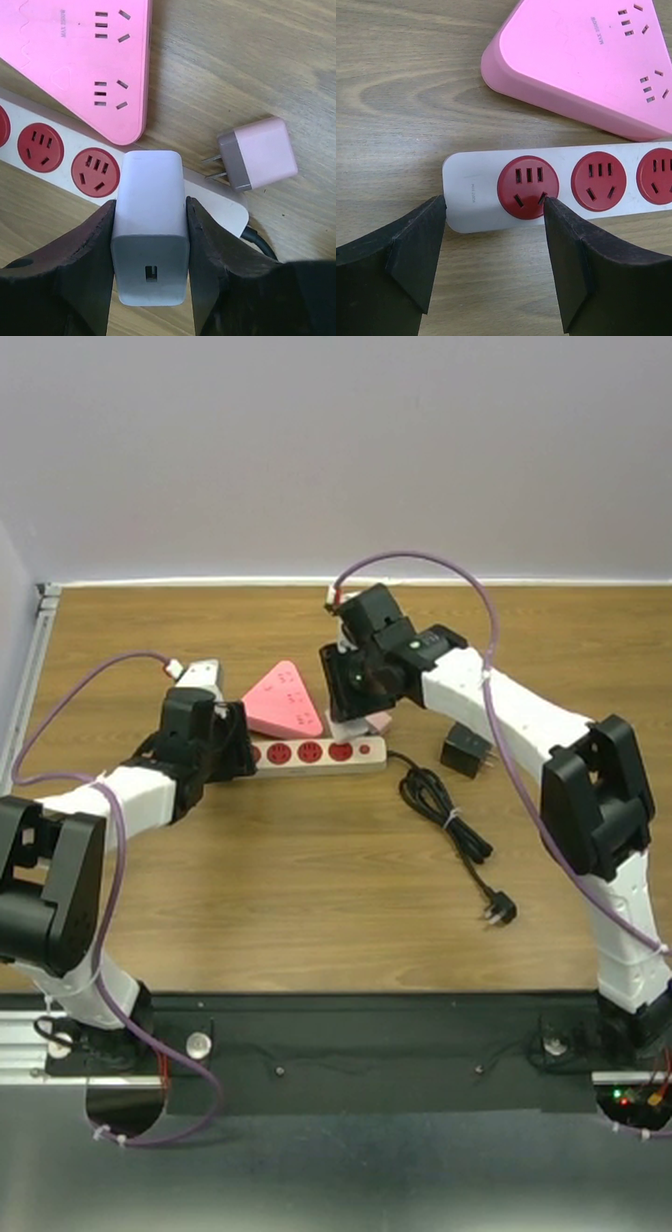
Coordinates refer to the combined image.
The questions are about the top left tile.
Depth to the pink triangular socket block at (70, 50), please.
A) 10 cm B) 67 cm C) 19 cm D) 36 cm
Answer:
C) 19 cm
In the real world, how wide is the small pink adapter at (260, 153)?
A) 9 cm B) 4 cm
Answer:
B) 4 cm
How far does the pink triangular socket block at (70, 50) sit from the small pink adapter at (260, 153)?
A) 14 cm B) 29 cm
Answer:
A) 14 cm
